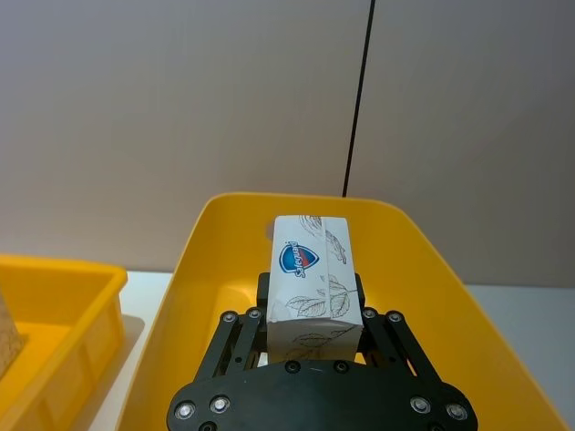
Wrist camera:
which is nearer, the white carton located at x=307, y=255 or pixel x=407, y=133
white carton located at x=307, y=255
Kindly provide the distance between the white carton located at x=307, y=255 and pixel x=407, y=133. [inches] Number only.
10.7
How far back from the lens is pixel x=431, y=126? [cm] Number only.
37.0
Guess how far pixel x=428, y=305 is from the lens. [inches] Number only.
11.7
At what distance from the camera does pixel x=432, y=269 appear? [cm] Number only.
29.8
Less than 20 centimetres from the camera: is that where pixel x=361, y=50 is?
No
